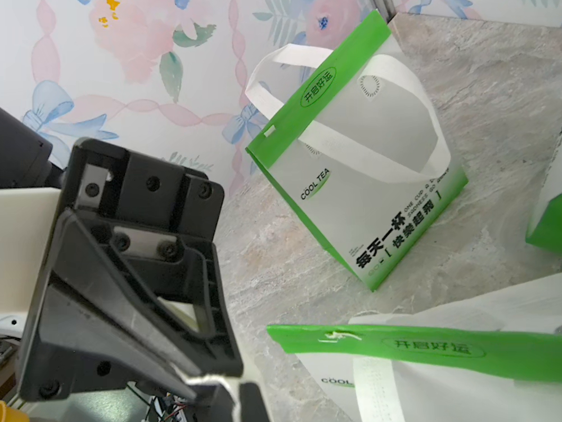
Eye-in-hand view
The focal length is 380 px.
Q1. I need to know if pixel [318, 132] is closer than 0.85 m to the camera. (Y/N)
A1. Y

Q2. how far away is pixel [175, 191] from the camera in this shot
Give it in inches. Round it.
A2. 7 in

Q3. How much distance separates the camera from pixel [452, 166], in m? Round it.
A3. 0.53 m

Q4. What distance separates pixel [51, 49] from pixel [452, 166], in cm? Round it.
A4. 62 cm

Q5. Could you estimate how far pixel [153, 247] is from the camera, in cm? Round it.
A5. 15 cm

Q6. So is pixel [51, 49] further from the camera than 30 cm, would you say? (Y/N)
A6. Y

